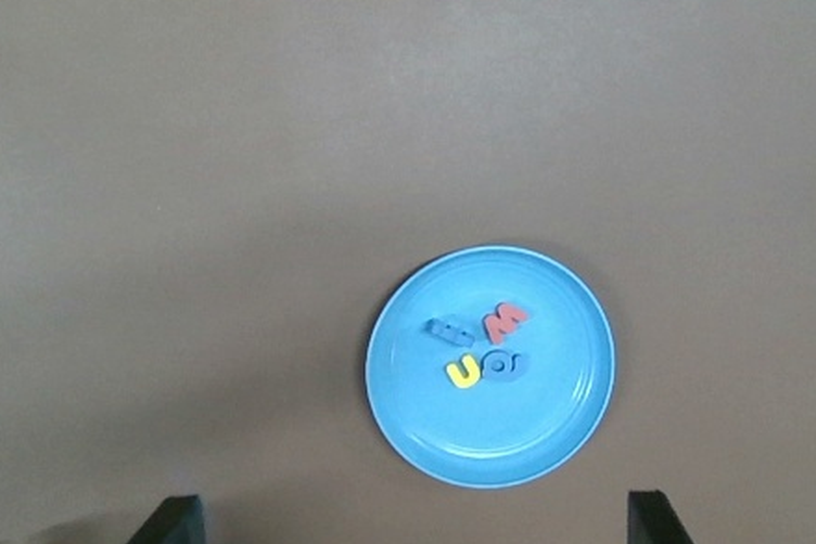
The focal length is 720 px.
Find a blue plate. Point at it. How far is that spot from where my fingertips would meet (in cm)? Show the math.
Where the fingertips would meet: pixel (418, 504), depth ≈ 16.4 cm
Blue plate: pixel (492, 346), depth ≈ 58.1 cm
Forward = object depth - fingertip depth = 58.1 - 16.4 = 41.7 cm
Right of the fingertips ≈ 3.2 cm
Down from the fingertips ≈ 2.4 cm
Distance = √(forward² + right² + down²) = √(41.7² + 3.2² + 2.4²) = 41.9 cm
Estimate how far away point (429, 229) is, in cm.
56.7
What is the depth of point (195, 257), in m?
0.552
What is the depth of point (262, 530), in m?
0.589
